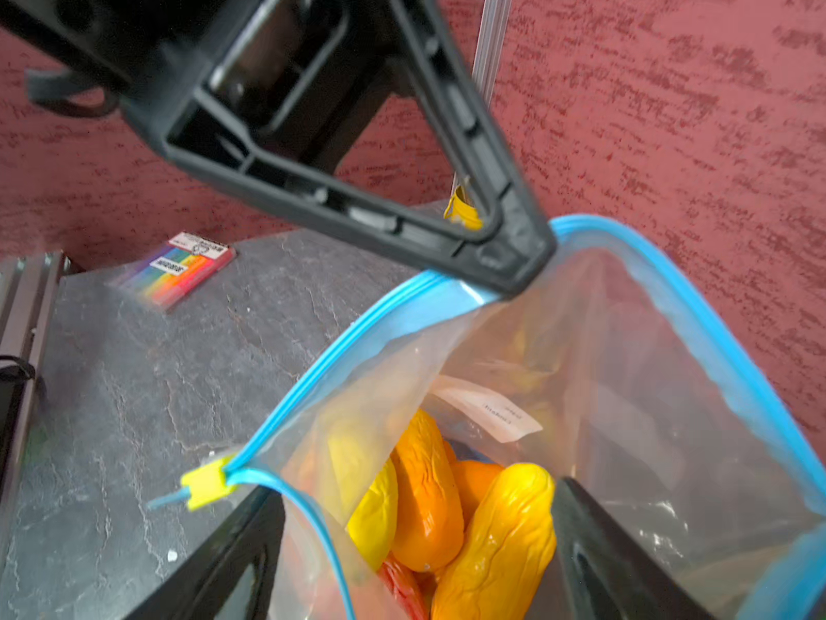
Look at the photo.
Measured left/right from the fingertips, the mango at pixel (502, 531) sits 5 centimeters to the right.
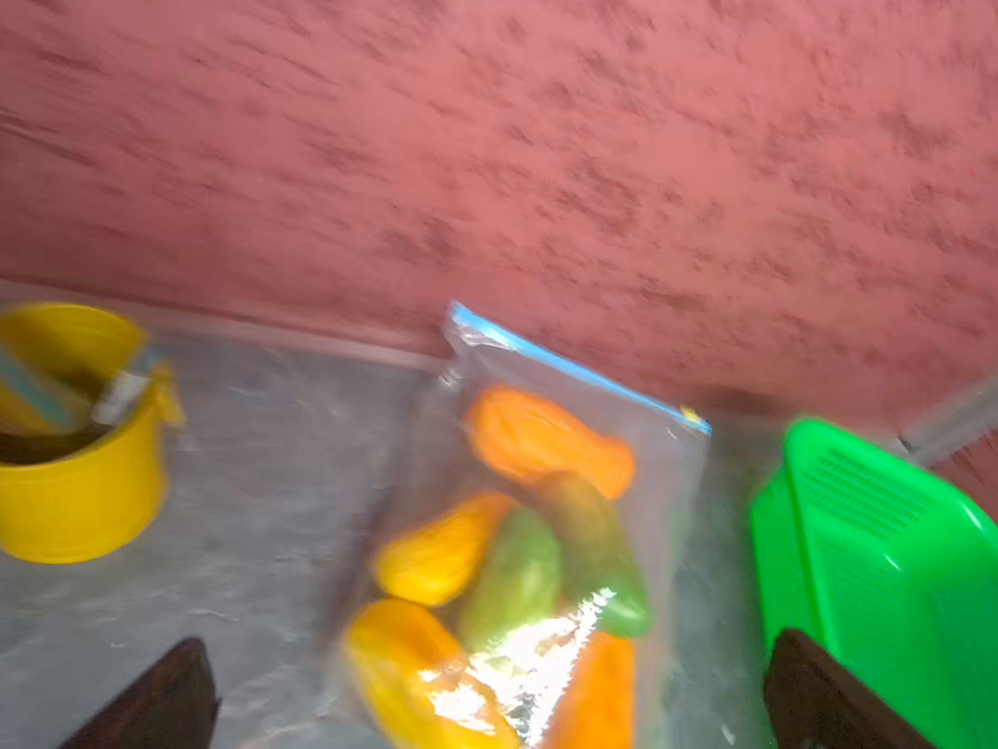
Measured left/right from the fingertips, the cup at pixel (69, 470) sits 20 centimeters to the left.
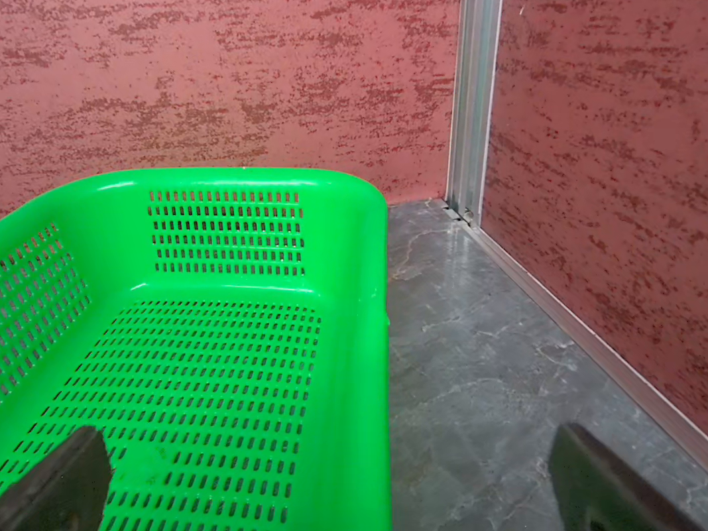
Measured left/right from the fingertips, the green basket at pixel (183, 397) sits 10 centimeters to the left.
